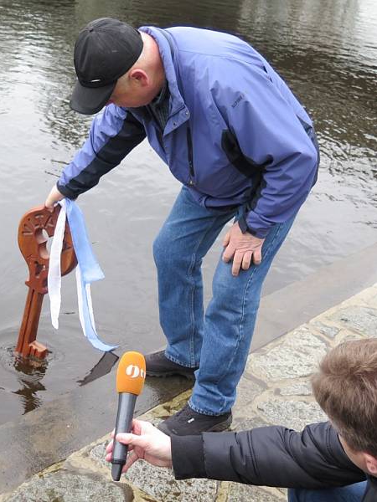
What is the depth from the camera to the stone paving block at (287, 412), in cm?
362.5
